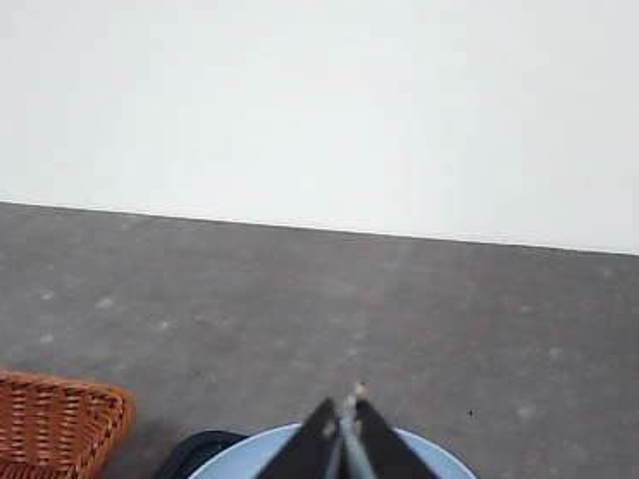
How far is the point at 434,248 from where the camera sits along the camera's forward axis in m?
0.811

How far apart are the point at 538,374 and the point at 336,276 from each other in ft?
0.777

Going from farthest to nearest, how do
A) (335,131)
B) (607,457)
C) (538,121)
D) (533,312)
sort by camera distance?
1. (335,131)
2. (538,121)
3. (533,312)
4. (607,457)

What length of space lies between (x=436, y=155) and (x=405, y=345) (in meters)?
0.228

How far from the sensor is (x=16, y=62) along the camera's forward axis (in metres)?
0.895

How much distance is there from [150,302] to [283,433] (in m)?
0.273

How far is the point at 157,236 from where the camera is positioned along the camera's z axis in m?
0.878

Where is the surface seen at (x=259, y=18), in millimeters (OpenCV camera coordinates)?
(-60, -220, 786)

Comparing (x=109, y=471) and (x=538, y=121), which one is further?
(x=538, y=121)

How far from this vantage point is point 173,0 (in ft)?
2.644

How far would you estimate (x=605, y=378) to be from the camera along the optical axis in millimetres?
597

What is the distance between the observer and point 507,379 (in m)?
0.603

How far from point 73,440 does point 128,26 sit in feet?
1.554

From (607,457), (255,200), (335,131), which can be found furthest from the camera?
(255,200)

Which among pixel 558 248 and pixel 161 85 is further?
pixel 161 85

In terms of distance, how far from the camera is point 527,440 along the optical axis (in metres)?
0.539

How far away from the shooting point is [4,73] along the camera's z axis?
905 millimetres

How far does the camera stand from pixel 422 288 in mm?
737

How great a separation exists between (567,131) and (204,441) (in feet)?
1.464

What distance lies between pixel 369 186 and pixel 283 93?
5.22 inches

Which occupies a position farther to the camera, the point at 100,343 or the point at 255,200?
the point at 255,200

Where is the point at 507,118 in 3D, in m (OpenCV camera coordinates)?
(0.182, -0.118, 0.753)

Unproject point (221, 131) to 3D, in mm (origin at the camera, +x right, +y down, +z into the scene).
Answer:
(-107, -118, 858)
